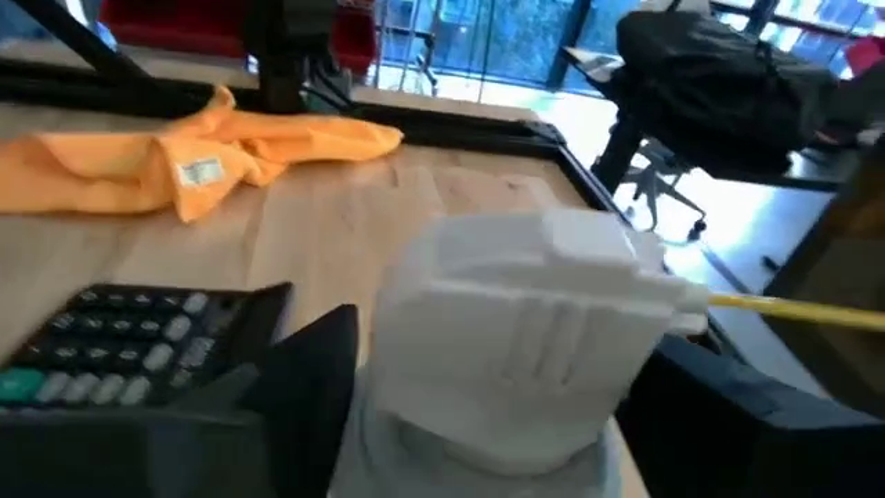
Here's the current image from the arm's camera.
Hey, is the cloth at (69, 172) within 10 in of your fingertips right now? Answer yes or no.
no
